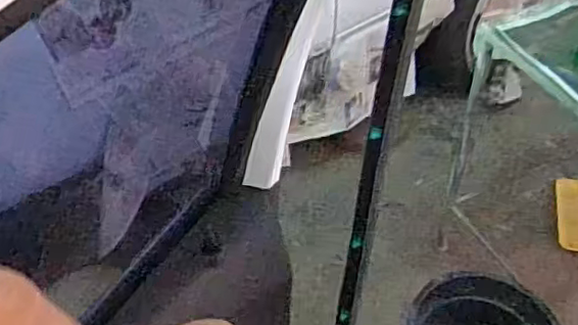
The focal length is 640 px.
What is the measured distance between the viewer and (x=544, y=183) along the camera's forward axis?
7.138 feet

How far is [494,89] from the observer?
7.846 feet

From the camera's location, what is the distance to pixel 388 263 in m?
1.922

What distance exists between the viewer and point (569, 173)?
7.052ft

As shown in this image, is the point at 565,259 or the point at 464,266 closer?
the point at 464,266

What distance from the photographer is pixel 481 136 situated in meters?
2.315

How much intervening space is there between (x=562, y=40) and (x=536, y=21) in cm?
10.6

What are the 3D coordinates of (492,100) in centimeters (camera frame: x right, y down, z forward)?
(77.5, -23.6, 241.7)

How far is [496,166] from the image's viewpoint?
2.261 metres

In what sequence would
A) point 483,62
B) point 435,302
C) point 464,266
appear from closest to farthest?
point 483,62 → point 435,302 → point 464,266

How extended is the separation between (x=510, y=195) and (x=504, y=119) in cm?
26.9

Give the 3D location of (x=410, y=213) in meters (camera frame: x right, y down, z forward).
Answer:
(0.357, 0.148, 1.886)

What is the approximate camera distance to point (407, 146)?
2.390 meters

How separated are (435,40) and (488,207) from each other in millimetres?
649

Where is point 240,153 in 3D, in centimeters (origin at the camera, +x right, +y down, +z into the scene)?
(-4.0, -0.7, 52.3)

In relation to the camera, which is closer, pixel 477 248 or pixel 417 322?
pixel 417 322

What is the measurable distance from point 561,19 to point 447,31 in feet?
3.525

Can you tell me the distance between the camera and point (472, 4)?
7.334 ft

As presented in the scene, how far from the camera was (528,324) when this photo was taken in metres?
1.472

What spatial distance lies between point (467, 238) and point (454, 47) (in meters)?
0.856

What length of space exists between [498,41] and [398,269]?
81.8cm

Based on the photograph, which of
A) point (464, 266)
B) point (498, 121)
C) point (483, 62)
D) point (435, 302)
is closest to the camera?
point (483, 62)
